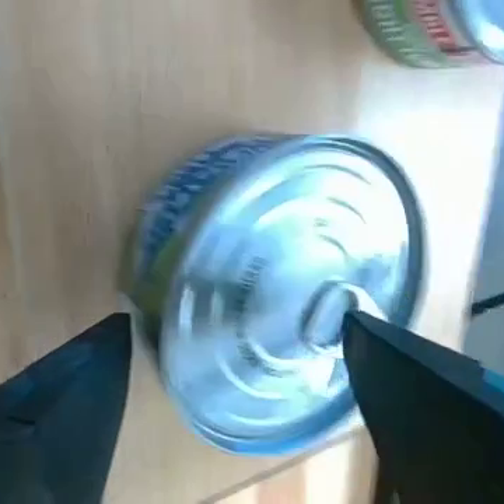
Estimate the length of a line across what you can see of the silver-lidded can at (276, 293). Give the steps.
Actual span ≈ 8.8 cm
Edges: (272, 454), (280, 135)
Span in pixels = sqrt((280 - 272)^2 + (454 - 135)^2) = 319 px
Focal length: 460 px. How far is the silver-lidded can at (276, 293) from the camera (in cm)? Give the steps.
Distance = focal length * actual span / span in pixels = 460 * 8.8 / 319 = 12.7 cm
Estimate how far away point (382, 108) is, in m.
0.16
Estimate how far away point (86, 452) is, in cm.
7.6
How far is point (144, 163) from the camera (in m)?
0.15
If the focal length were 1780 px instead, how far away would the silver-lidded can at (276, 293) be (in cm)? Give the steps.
Distance = focal length * actual span / span in pixels = 1780 * 8.8 / 319 = 49.1 cm
